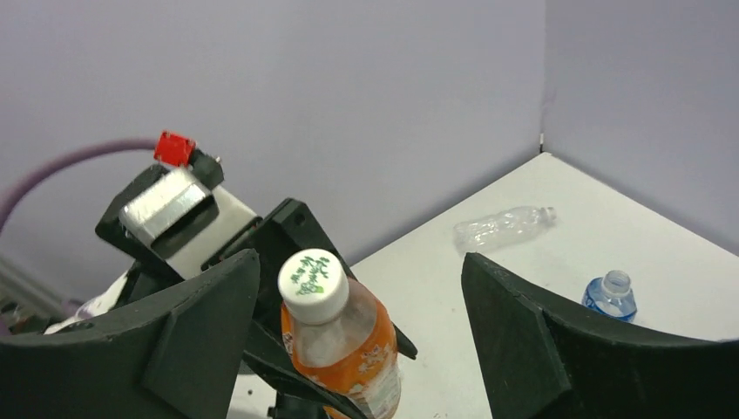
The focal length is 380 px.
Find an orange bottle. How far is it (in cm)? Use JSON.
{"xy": [340, 342], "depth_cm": 18.6}
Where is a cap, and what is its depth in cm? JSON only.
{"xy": [311, 278], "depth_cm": 16.9}
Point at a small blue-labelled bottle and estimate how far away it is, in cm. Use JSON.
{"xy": [609, 294], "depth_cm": 47.8}
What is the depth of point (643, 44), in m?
0.621
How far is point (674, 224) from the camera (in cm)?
72.9
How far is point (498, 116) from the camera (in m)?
0.844
